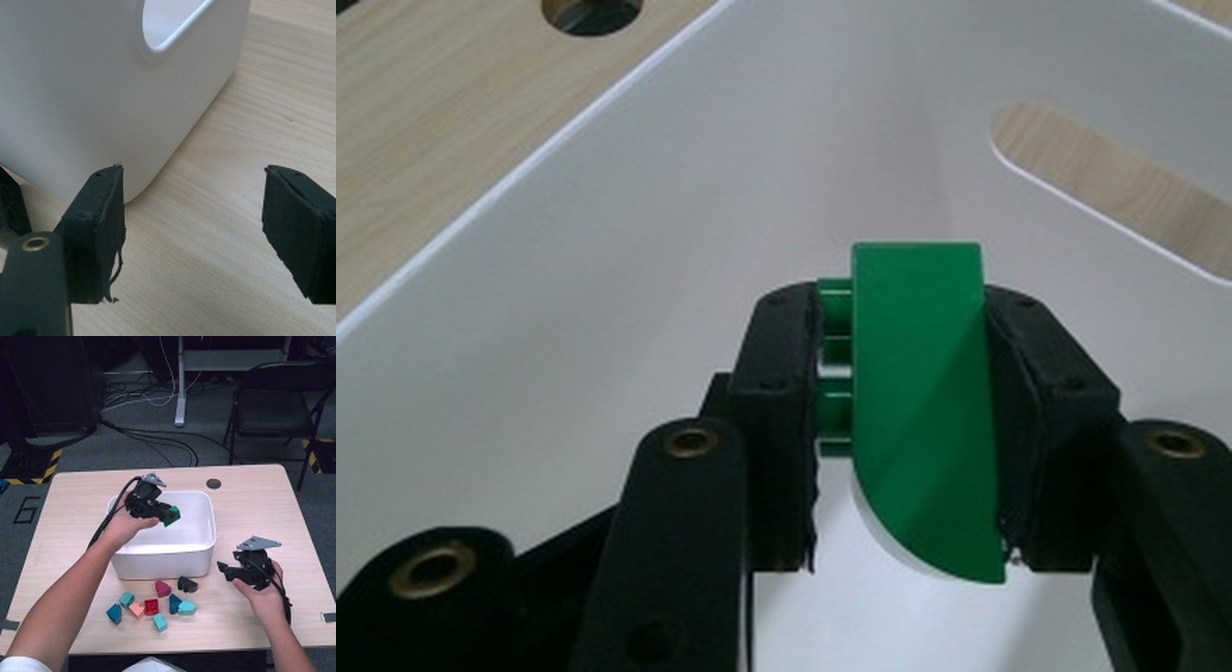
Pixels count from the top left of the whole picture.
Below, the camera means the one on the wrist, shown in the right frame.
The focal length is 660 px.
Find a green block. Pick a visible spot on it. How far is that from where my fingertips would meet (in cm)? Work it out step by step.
Where the fingertips would meet: pixel (897, 352), depth: about 11.4 cm
Green block: pixel (924, 401), depth: about 9.5 cm
Forward = object depth - fingertip depth = 9.5 - 11.4 = -1.9 cm
Right of the fingertips: about 0.2 cm
Down from the fingertips: about 0.6 cm
Straight-line distance = sqrt(forward^2 + right^2 + down^2) = sqrt((-1.9)^2 + 0.2^2 + 0.6^2) = 2.0 cm
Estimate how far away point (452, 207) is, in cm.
26.9
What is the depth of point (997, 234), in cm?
21.5
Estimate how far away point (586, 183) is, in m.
0.121
